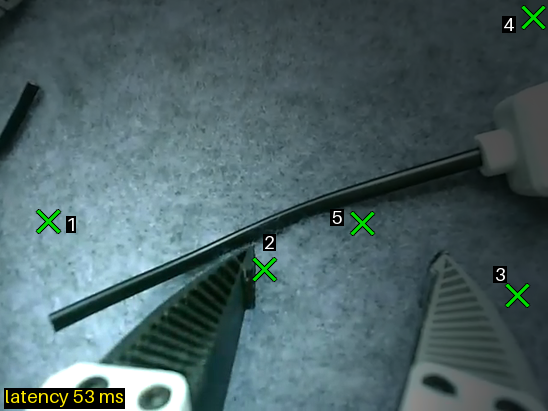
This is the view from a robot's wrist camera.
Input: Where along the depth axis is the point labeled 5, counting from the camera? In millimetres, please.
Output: 119 mm, roughly.
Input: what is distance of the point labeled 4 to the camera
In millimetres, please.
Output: Depth: 109 mm.
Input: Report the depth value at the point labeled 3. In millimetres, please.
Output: 112 mm, roughly.
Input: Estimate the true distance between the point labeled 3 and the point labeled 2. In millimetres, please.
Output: I'd say 75 mm.
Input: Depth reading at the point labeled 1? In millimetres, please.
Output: Its depth is about 141 mm.
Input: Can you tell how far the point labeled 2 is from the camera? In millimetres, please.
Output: Somewhere near 126 mm.
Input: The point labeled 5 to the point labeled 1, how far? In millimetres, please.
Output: About 111 mm apart.
